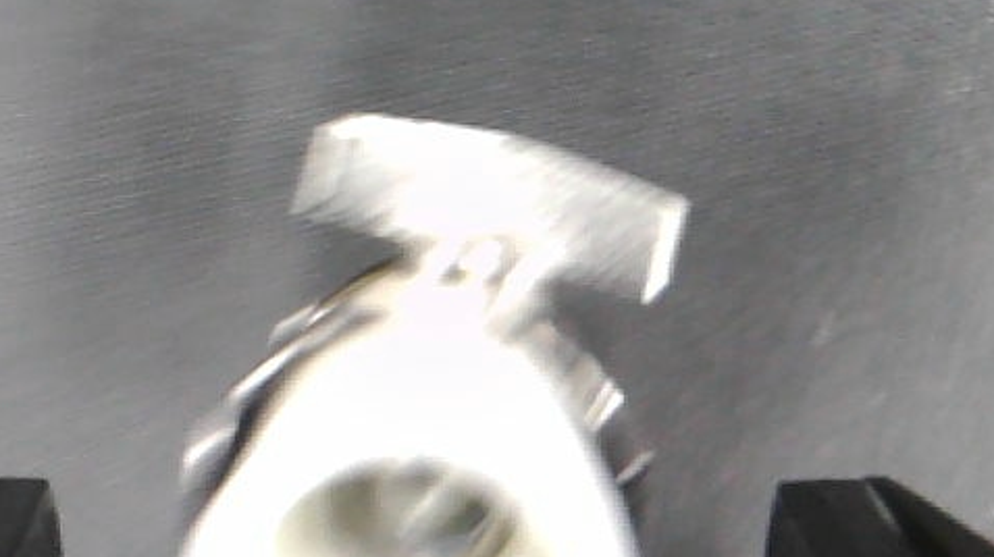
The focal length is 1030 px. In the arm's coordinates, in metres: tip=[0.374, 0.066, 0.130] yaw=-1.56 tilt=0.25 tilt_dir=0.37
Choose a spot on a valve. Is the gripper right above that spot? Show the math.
Valve: at (416, 537)
Spot straight below the gripper: (422, 488)
Offset right in the picture ~ -0.003 m
Offset up in the picture ~ -0.026 m
Picture right, in the arm's axes = (cos(yaw), sin(yaw)) = (cos(-1.56), sin(-1.56)) = (0.011, -1.000)
Picture up, in the arm's axes = (-sin(yaw), cos(yaw)) = (1.000, 0.011)
Move = offset right * picture right + offset up * picture up = -0.003 * (0.011, -1.000) + (-0.026) * (1.000, 0.011) = (-0.026, 0.003) m
New position = tip + move = (0.374, 0.066) + (-0.026, 0.003) = (0.348, 0.069) m
Distance to move = sqrt((-0.026)**2 + 0.003**2) = 0.026 m
Lined up (within 0.02 m)? 0.026 >= 0.02, so no
